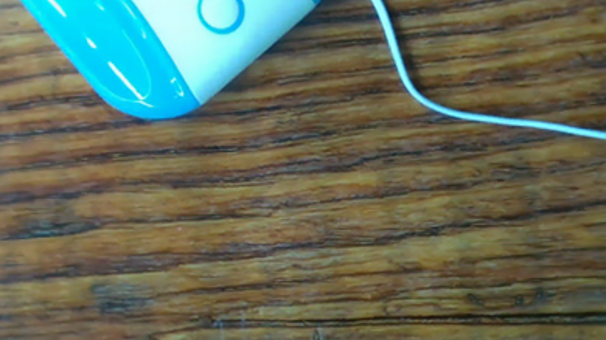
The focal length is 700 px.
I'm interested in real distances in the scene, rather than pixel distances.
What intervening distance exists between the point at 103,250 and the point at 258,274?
0.097m

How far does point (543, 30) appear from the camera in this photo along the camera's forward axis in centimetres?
41.0

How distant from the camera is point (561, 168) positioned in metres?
0.407

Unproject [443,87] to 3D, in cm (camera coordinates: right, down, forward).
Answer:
(8.3, -4.9, 41.6)

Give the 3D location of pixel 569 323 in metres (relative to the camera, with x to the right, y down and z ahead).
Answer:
(0.154, 0.089, 0.402)

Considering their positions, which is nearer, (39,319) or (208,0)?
(208,0)

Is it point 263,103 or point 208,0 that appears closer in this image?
point 208,0

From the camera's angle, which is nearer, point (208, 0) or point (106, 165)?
point (208, 0)

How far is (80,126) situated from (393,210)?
19.8 cm

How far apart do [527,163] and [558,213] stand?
0.034 m

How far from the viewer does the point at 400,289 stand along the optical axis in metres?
0.413

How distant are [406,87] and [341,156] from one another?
0.183 ft

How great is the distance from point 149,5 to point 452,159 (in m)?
0.195

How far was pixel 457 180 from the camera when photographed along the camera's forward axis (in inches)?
16.25

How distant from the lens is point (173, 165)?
0.429 m

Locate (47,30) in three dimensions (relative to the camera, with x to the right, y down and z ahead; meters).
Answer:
(-0.149, -0.081, 0.417)

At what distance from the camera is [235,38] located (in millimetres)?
401

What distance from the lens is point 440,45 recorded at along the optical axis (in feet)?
1.369

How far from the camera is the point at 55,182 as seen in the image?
43.5 cm

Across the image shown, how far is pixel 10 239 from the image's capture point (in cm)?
43.7
